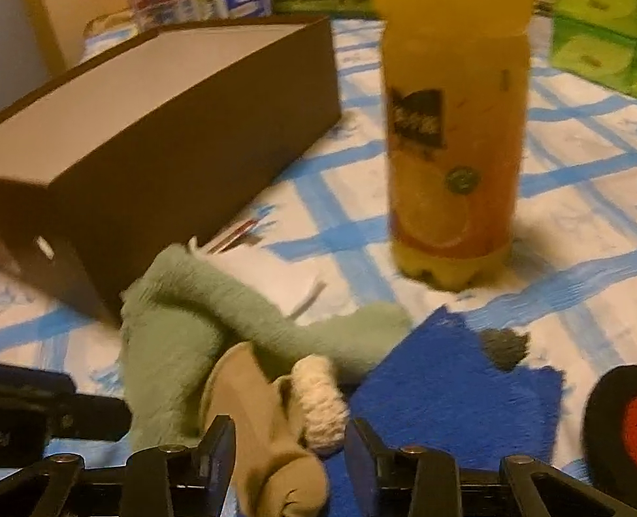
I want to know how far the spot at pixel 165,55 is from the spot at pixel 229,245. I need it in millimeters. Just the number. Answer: 348
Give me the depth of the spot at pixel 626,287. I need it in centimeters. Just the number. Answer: 28.5
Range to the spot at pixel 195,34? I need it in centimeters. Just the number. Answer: 54.2
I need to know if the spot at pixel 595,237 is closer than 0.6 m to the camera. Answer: yep
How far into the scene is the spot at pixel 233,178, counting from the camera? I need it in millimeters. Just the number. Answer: 385
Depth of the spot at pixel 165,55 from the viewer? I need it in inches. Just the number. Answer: 22.5
